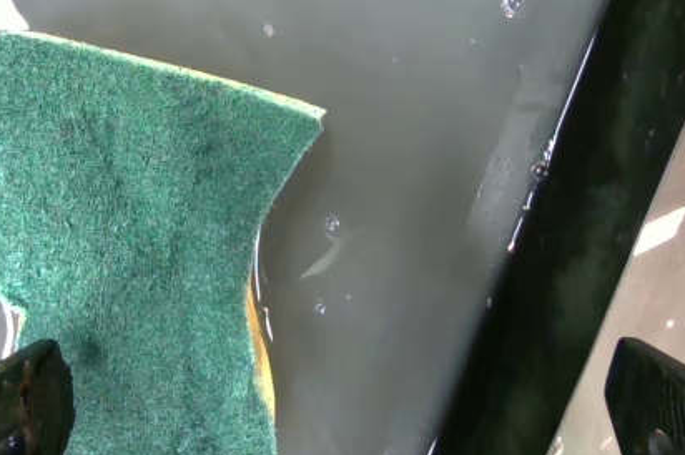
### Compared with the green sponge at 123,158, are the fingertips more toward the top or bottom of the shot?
Bottom.

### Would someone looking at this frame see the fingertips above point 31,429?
Yes.

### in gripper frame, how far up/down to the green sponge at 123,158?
Up 3.0cm.

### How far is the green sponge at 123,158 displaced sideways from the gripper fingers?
Left 4.1cm.

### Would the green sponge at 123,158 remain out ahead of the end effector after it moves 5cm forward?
No.

